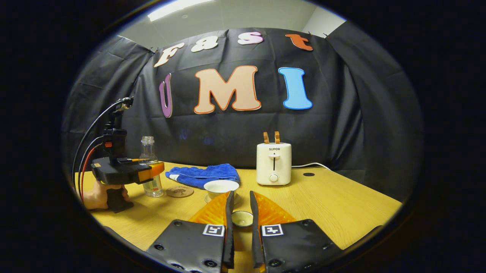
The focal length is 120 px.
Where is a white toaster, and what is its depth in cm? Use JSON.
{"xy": [274, 154], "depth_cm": 39.9}
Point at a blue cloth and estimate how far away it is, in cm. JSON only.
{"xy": [193, 176], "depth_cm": 44.0}
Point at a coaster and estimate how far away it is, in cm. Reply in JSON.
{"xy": [179, 192], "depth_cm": 33.0}
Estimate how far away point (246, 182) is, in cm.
46.4
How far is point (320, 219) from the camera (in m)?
0.164
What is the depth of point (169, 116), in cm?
68.1
